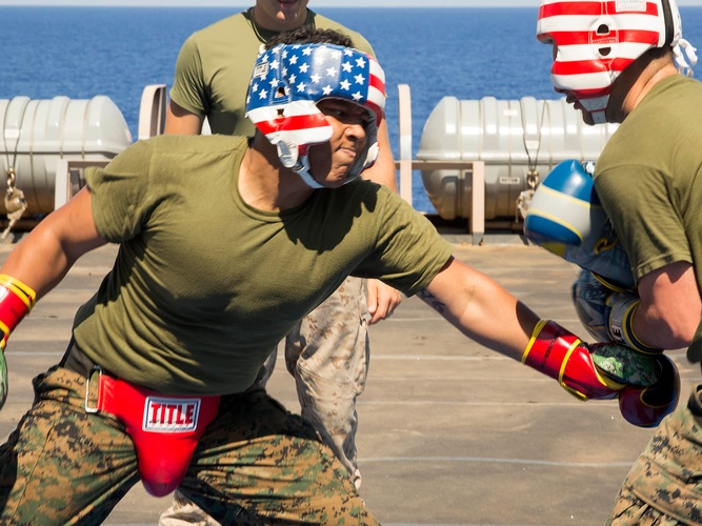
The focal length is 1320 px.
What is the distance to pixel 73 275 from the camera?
10.8 metres

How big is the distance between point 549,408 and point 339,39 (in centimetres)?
384

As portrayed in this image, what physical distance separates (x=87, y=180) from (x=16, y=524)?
92 cm

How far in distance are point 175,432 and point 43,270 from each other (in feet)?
1.87

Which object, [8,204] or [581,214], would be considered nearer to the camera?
[581,214]

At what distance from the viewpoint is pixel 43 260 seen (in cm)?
356

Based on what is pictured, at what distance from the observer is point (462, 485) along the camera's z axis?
589 centimetres

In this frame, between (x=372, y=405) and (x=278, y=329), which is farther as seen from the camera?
(x=372, y=405)

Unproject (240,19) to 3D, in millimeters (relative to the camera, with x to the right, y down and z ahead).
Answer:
(-436, -963, 5222)

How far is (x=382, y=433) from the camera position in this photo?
665 centimetres

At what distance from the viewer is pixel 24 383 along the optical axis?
745 cm

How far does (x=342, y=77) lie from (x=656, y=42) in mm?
856

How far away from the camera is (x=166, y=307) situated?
361 cm

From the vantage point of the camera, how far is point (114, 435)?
363cm

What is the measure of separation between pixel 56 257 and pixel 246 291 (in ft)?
1.73

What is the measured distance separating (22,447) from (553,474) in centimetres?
309

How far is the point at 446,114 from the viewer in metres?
12.4

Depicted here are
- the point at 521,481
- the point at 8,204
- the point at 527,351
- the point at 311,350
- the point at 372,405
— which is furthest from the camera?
the point at 8,204

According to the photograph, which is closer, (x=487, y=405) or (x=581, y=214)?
(x=581, y=214)

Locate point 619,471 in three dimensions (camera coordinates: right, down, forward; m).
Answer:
(1.24, 0.96, 6.07)

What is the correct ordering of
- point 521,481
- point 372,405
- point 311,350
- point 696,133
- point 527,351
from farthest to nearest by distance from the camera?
point 372,405 > point 521,481 > point 311,350 > point 527,351 > point 696,133

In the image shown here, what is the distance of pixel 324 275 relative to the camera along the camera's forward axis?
3578 millimetres

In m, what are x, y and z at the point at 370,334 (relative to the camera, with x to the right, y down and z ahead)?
(0.13, 0.48, 8.88)
